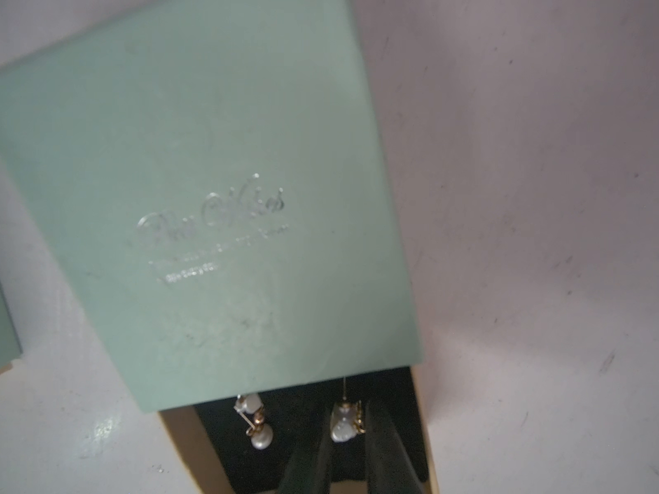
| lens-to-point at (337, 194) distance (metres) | 0.066 |
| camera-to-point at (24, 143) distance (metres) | 0.064 |
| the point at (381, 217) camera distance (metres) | 0.067 |
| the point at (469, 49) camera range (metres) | 0.091 |
